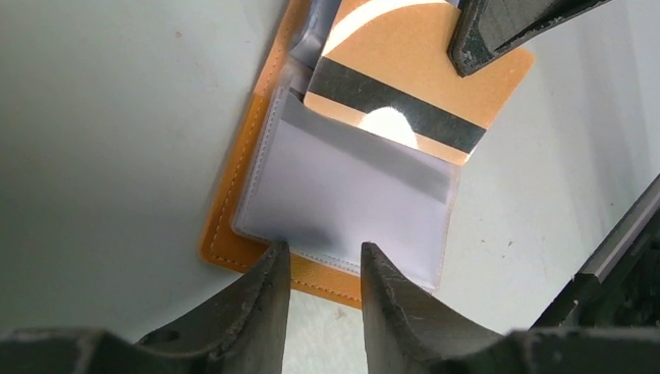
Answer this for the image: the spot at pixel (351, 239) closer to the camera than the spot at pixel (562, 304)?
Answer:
Yes
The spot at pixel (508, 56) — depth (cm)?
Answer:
I'd say 17.3 cm.
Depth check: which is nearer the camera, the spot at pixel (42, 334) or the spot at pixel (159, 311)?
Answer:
The spot at pixel (42, 334) is closer to the camera.
